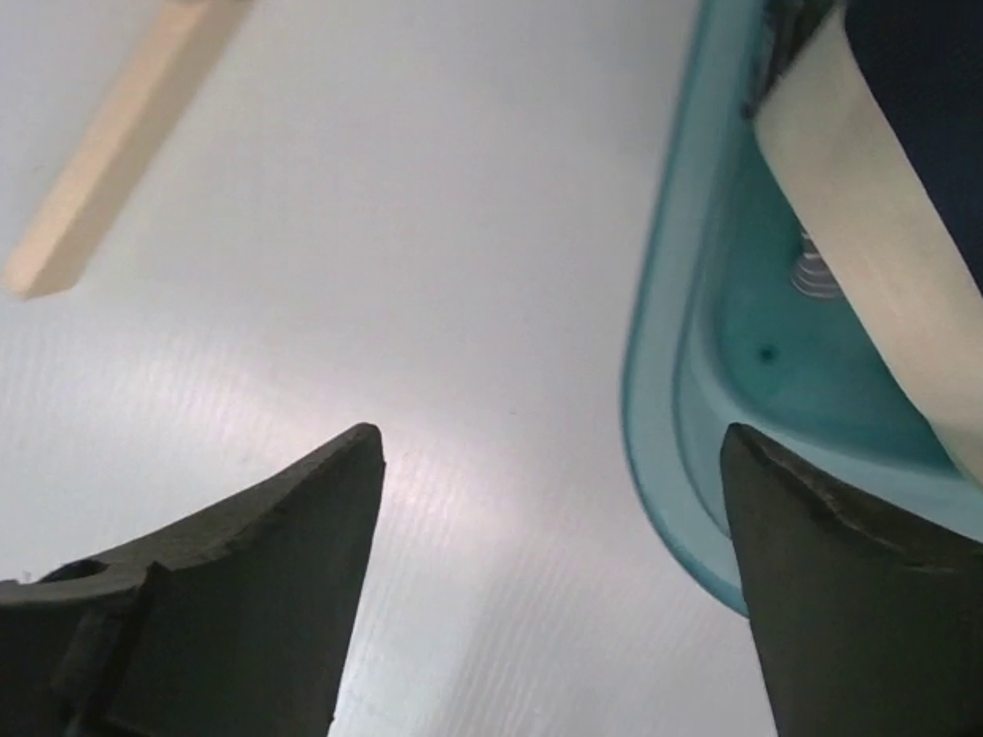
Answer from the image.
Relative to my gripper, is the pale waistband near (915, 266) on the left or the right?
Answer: Right
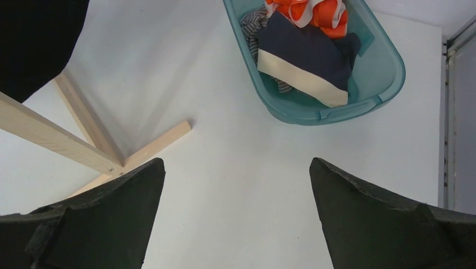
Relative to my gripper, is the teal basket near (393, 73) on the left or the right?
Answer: Right
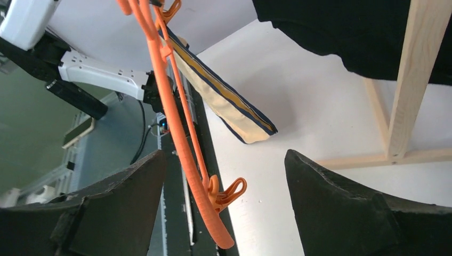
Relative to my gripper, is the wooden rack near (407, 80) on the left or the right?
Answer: Right
